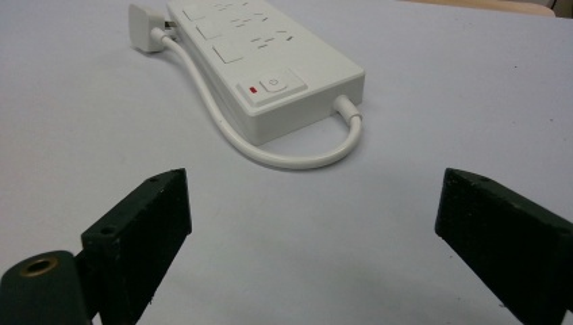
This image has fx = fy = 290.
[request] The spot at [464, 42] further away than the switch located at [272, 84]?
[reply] yes
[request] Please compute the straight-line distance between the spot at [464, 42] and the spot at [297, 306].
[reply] Roughly 0.265m in a straight line.
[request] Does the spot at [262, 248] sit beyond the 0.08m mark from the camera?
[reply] yes
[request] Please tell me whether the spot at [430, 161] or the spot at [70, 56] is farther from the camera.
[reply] The spot at [70, 56] is more distant.
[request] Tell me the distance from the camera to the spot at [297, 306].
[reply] About 0.122m.
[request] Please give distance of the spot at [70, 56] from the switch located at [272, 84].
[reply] Straight line: 0.228m.
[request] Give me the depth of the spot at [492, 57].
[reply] Somewhere near 0.240m.
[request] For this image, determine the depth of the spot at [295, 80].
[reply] The depth is 0.187m.
